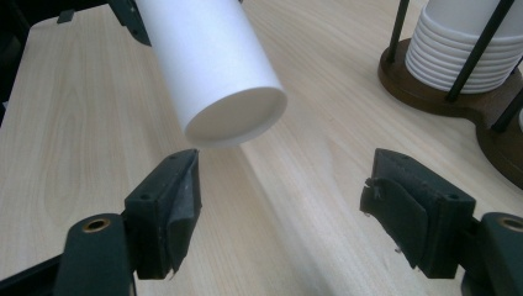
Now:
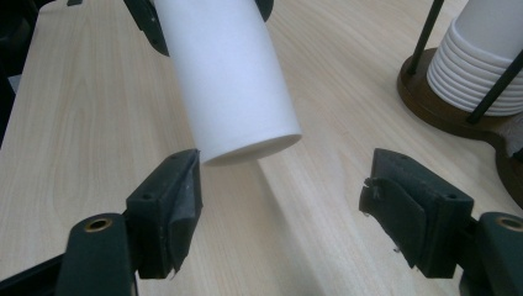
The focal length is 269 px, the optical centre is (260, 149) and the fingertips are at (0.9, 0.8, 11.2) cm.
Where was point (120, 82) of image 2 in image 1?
[110, 87]
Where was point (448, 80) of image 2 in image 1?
[424, 63]
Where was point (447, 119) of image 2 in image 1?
[427, 99]
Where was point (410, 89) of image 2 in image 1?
[390, 75]
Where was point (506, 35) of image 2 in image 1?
[471, 13]
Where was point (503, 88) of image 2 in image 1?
[474, 64]
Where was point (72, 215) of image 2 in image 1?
[63, 214]
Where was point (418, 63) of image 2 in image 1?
[396, 52]
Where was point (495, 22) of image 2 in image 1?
[459, 3]
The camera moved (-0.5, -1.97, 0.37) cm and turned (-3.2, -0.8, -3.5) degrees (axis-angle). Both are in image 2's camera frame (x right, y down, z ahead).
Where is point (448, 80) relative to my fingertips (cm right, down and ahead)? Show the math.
Same point in image 1: (424, 63)
Lens distortion: small
Corrected for the turn = (424, 63) rotated by (3.2, 0.8, 3.5) degrees = (438, 56)
Shift in y = 56 - 80 = -24 px
Pixels from centre = 56 - 149 = -93 px
Depth = (focal length * move down - pixels from centre * move ahead) / shift = (269 * (-1.97) - (-93) * 0.37) / (-24) = (-529.93 - (-34.41)) / (-24) = -495.52 / (-24) = 20.6 cm
Right of the camera = (x - centre x) * depth / focal length = (448 - 260) * 20.6 / 269 = 14.4 cm
Down from the camera = (y - centre y) * depth / focal length = (80 - 149) * 20.6 / 269 = -5.3 cm
Offset = (right, down, depth) - fingertips = (14.4, -5.3, 20.6) - (0.9, 0.8, 11.2) = (13.5, -6.1, 9.4) cm
If I closed now, would that point be between the fingertips? no
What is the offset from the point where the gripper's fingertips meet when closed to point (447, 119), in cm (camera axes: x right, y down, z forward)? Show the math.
Same point in image 1: (427, 99)
Lens distortion: small
Corrected for the turn = (427, 99) rotated by (3.2, 0.8, 3.5) degrees = (437, 93)
Shift in y = 93 - 119 = -26 px
Pixels from centre = 93 - 149 = -56 px
Depth = (focal length * move down - pixels from centre * move ahead) / shift = (269 * (-1.97) - (-56) * 0.37) / (-26) = (-529.93 - (-20.72)) / (-26) = -509.21 / (-26) = 19.6 cm
Right of the camera ~ 13.8 cm
Down from the camera ~ -2.2 cm
Offset = (right, down, depth) - fingertips = (13.8, -2.2, 19.6) - (0.9, 0.8, 11.2) = (12.9, -3.0, 8.4) cm
If I closed now, would that point be between the fingertips? no
